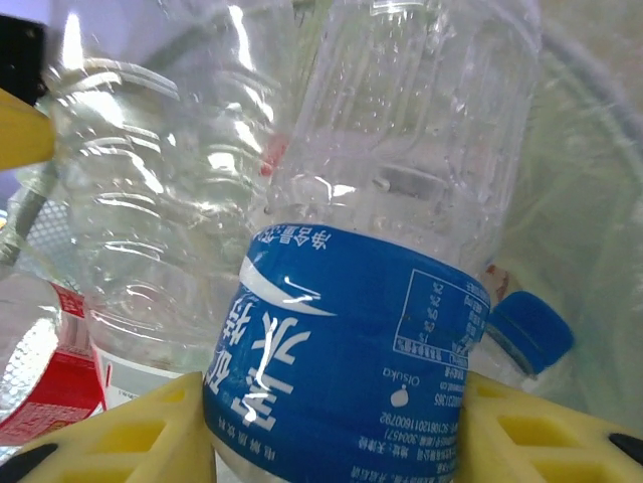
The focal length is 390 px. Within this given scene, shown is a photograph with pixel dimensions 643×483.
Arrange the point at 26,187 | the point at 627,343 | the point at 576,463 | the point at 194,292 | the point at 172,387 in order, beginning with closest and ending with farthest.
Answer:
1. the point at 576,463
2. the point at 172,387
3. the point at 194,292
4. the point at 26,187
5. the point at 627,343

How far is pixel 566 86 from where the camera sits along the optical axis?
0.379m

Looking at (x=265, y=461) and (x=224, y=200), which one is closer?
(x=265, y=461)

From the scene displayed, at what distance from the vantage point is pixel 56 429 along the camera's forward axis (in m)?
0.157

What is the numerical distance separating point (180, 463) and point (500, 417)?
0.055 m

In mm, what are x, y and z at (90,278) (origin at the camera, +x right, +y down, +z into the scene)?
(-84, 13, 140)

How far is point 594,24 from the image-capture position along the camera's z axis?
1.292ft

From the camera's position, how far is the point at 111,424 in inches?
2.77

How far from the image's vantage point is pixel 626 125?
0.349m

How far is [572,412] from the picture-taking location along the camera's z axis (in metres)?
0.070

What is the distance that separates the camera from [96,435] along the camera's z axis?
0.066 meters

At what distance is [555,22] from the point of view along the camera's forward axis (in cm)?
41.1

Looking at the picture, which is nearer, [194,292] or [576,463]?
[576,463]

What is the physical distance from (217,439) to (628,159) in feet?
1.343

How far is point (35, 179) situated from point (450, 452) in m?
0.214

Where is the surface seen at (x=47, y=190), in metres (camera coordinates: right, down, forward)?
(-0.138, -0.026, 0.194)

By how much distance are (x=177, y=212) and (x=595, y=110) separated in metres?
0.393
